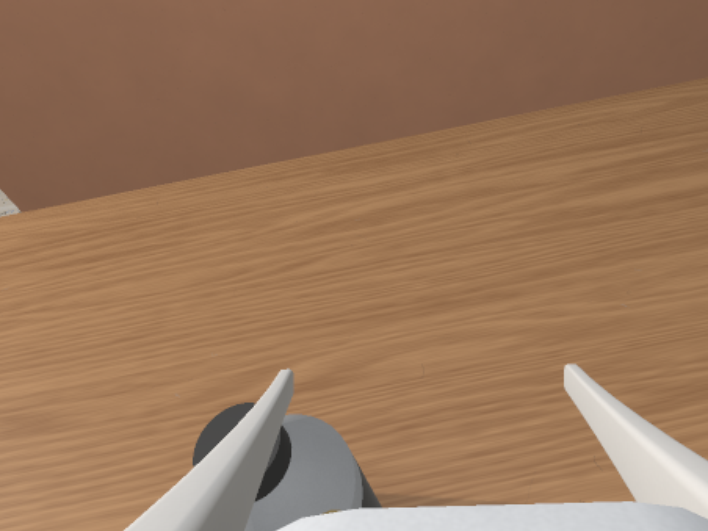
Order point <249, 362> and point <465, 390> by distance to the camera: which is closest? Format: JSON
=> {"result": "point <465, 390>"}
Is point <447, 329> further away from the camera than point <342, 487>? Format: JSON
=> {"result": true}
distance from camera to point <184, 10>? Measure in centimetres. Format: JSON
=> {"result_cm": 55.6}
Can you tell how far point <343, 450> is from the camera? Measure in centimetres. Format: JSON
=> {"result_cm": 21.6}
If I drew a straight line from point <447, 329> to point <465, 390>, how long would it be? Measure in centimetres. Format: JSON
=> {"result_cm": 4.9}
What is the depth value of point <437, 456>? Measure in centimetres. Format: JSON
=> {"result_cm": 31.2}
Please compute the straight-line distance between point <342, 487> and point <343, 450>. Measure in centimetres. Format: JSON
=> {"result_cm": 1.6}
